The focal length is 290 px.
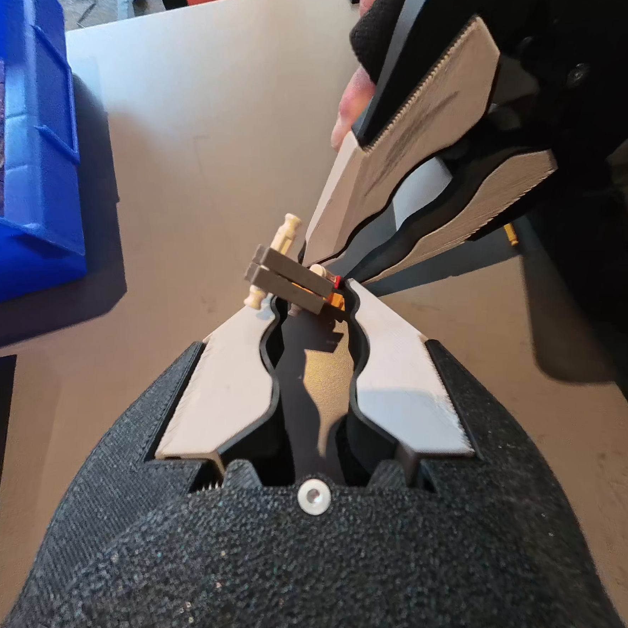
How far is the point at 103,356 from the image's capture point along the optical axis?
0.527ft

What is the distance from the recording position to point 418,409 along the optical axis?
71 millimetres

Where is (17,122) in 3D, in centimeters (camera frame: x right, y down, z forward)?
(-14.2, -9.2, 14.2)

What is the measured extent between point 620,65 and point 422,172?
7.1 cm

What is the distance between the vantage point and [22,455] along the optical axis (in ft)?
0.485

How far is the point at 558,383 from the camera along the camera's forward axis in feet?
0.469

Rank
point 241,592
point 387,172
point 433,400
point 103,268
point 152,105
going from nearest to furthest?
point 241,592 < point 433,400 < point 387,172 < point 103,268 < point 152,105

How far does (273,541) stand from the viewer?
0.046 meters

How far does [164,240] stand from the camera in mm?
179

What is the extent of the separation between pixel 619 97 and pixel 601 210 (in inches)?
3.31

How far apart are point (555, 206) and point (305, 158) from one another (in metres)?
0.151

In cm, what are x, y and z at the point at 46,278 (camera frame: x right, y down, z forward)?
(-14.6, -2.0, 16.1)

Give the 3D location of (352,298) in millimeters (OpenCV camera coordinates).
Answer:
(17, -7, 122)

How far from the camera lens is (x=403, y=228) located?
13.5 centimetres

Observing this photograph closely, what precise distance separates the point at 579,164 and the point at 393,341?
10.3 cm

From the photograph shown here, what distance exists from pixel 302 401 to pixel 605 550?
0.486 ft

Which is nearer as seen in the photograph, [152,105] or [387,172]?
[387,172]

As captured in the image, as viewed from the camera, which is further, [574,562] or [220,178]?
[220,178]

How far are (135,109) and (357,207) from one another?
0.680ft

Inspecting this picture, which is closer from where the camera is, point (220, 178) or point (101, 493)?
point (101, 493)

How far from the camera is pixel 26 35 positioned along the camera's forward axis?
160 mm

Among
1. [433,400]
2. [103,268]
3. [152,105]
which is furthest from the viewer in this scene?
[152,105]

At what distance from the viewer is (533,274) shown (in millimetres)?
160
